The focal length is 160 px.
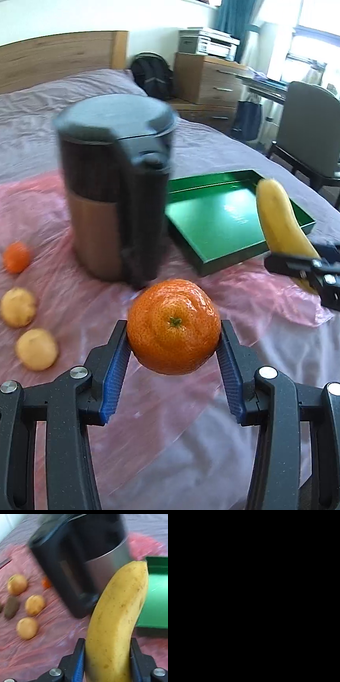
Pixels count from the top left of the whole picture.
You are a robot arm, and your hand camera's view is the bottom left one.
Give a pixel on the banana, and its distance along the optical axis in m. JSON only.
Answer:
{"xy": [116, 631], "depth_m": 0.093}

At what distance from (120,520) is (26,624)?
0.949ft

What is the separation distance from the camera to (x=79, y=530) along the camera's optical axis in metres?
0.19

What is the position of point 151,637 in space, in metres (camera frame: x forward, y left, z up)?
(0.251, -0.117, -0.069)

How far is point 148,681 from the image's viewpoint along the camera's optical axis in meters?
0.07

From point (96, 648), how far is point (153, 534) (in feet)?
1.78

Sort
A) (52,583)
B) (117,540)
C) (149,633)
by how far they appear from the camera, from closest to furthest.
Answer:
(52,583) < (117,540) < (149,633)

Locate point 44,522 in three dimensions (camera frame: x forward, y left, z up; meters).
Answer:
(0.190, 0.056, 0.100)

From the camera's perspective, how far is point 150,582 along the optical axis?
1.152 feet

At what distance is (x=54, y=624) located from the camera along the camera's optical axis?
33.7 cm

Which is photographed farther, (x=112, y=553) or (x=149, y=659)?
(x=112, y=553)

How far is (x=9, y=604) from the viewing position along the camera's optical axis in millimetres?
417

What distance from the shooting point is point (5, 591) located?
509 mm

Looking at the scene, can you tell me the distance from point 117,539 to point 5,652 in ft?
1.11

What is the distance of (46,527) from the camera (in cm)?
17.0

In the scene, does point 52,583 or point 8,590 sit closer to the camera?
point 52,583

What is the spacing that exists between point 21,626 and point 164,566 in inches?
15.23

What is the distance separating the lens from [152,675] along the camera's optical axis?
0.07m
